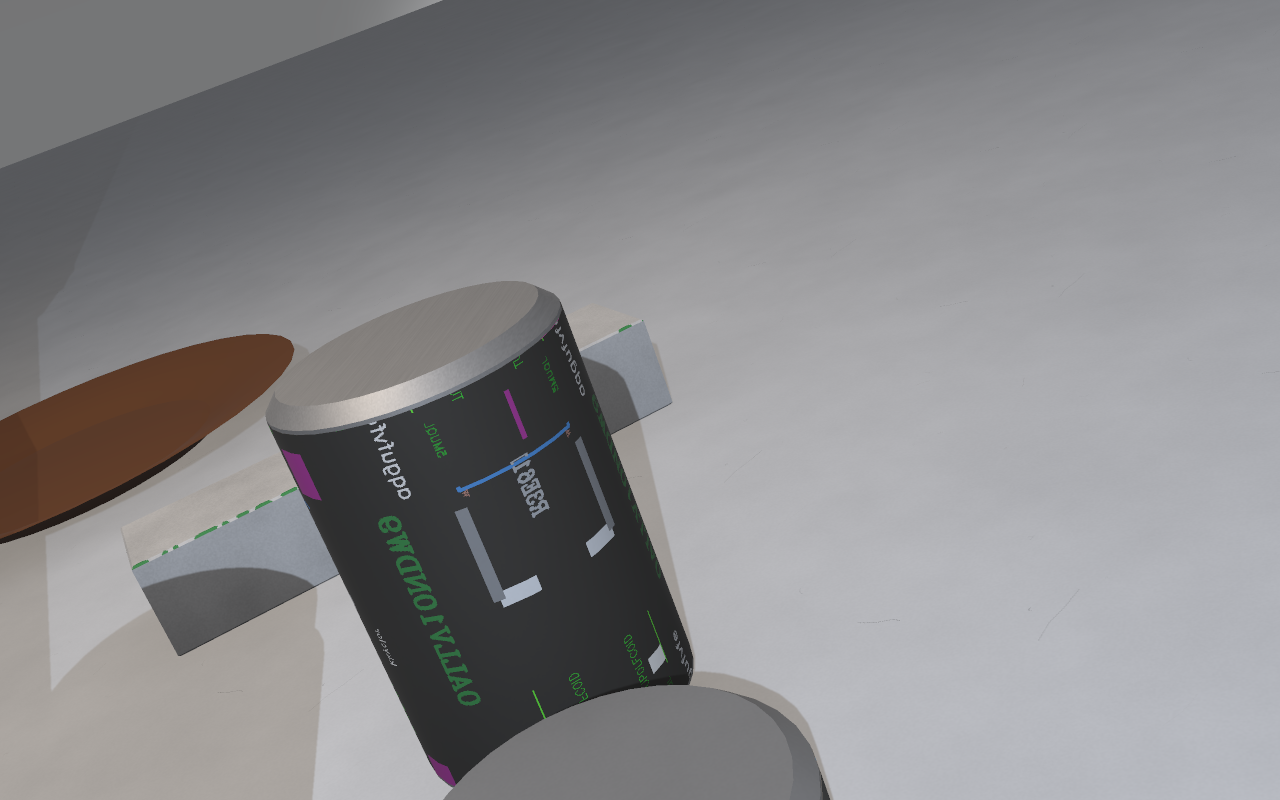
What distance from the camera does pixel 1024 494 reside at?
37.7 centimetres

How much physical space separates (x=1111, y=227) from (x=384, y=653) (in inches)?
14.28

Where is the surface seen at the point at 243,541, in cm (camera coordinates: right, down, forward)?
(-13.8, 4.9, 46.6)

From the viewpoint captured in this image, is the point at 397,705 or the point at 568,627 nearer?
the point at 568,627

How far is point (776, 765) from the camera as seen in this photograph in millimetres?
249

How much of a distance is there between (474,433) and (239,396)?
0.461 meters

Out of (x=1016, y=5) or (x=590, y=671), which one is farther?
(x=1016, y=5)

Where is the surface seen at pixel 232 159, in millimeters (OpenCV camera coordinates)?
(-620, -366, 2030)

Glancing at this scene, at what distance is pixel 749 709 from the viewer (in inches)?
10.52

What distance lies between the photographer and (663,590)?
0.335 meters

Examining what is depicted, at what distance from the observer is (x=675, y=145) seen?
0.997 meters

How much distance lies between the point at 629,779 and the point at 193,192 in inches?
66.25

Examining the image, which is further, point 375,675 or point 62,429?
point 62,429

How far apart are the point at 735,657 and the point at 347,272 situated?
684 mm

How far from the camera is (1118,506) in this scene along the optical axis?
0.355 meters

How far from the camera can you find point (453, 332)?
30.7 cm

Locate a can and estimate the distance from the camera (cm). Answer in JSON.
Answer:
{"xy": [479, 516], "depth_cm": 29.3}

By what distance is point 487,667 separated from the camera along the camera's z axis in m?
0.305
